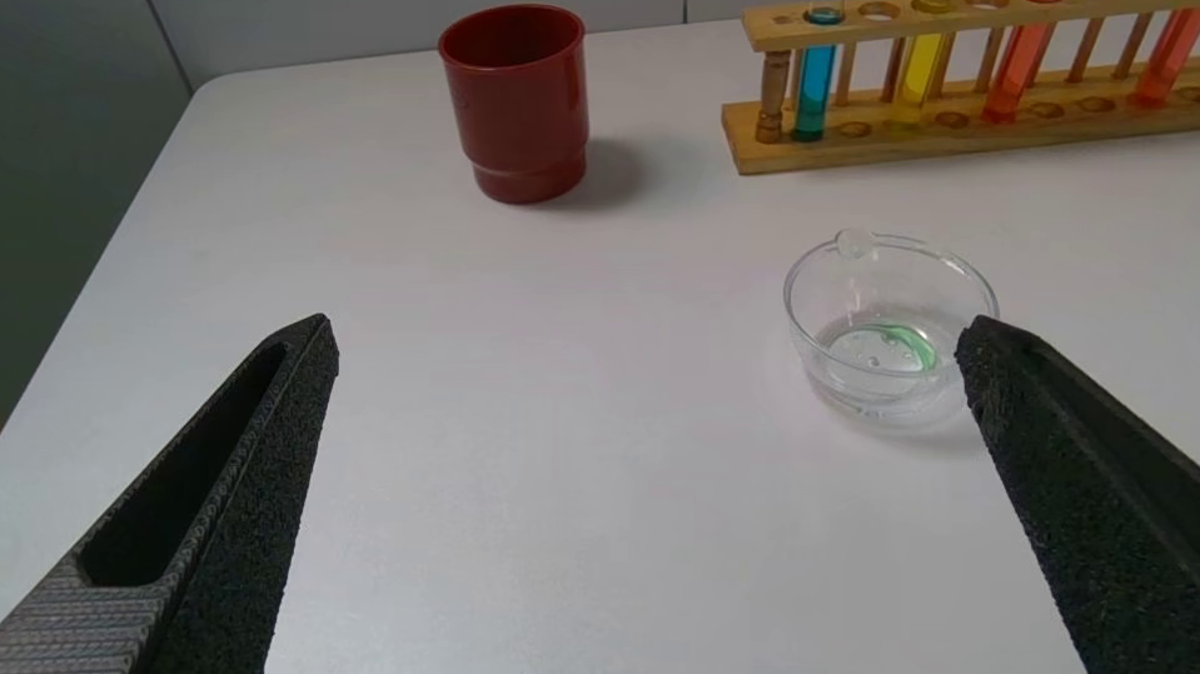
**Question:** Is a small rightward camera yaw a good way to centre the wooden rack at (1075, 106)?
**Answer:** yes

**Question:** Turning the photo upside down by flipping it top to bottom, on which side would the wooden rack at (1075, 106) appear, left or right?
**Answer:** right

